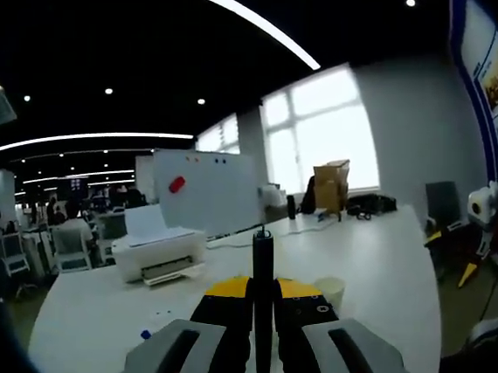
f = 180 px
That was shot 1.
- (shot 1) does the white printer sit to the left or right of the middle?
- Left
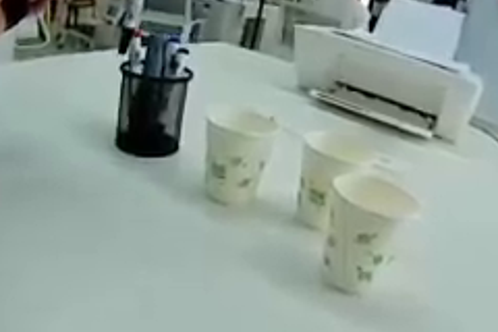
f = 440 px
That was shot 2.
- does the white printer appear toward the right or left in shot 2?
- Right
